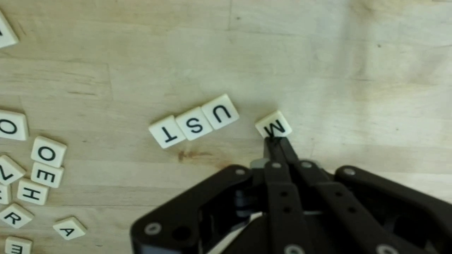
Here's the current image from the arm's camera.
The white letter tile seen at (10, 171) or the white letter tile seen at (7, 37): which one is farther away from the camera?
the white letter tile seen at (10, 171)

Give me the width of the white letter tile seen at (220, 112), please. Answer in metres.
Best guess: 0.019 m.

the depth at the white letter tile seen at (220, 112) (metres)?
Around 0.165 m.

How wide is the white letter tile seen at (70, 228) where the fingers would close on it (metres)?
It's about 0.021 m across.

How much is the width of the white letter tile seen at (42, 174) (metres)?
It's about 0.020 m across.

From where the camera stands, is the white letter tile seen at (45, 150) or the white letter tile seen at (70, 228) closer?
The white letter tile seen at (45, 150), by the look of it.

